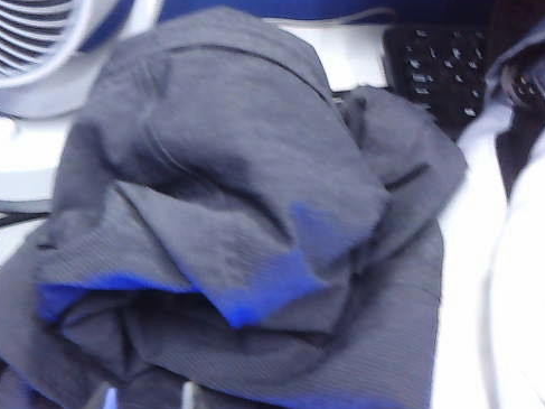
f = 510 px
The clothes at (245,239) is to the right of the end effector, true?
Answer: yep
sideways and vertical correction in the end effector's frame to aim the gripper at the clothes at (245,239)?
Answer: right: 26 millimetres, then down: 34 millimetres
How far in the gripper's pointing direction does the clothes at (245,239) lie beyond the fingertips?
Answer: around 96 millimetres
